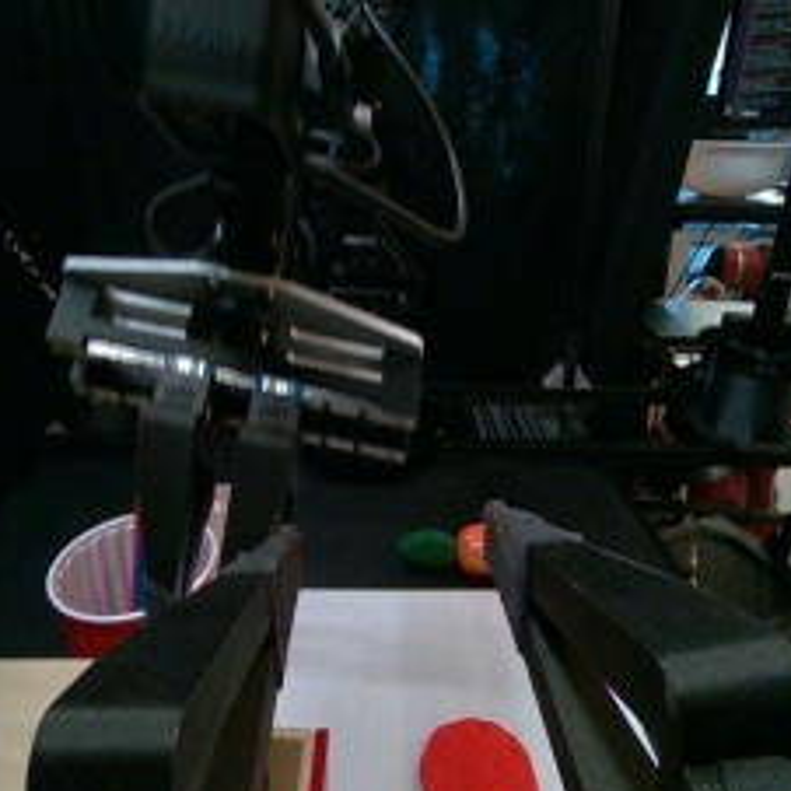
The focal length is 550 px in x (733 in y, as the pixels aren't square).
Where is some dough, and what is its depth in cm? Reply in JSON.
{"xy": [477, 778], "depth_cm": 38.3}
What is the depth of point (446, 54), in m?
0.84
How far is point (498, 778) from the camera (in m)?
0.38
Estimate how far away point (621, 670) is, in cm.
8.4
